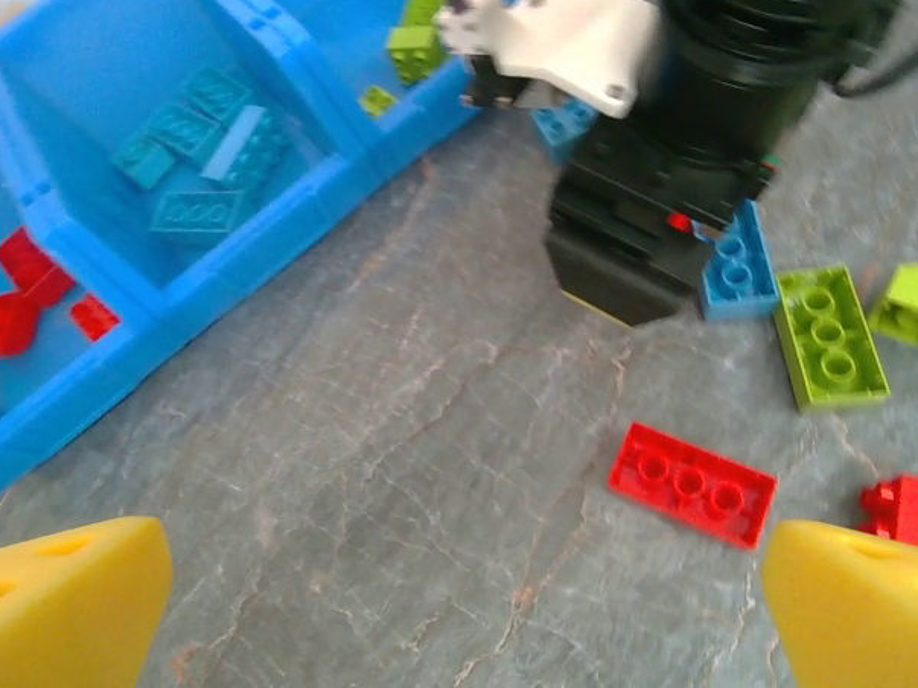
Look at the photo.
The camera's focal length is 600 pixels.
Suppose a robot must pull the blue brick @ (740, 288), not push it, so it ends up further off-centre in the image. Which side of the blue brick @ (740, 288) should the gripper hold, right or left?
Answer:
Right
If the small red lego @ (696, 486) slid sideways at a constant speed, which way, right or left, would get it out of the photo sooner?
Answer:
Right
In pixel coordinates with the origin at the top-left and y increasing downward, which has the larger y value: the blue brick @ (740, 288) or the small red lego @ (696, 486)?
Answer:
The small red lego
